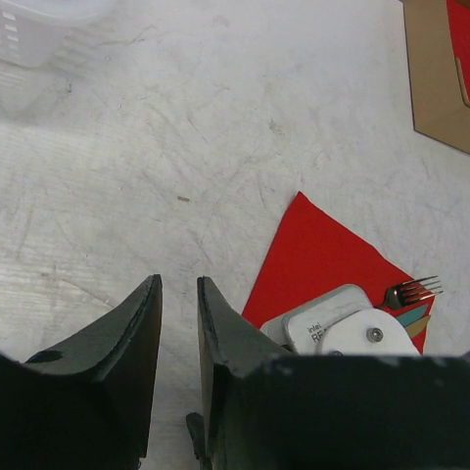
Operator: how much left or right till im lined up with the dark fork
a. 223mm left b. 223mm right
Robot: b.
Operator: How far does the arm still need to advance before the fingertips are even with the dark fork?
a. 194mm b. 449mm c. 295mm d. 128mm
Robot: d.
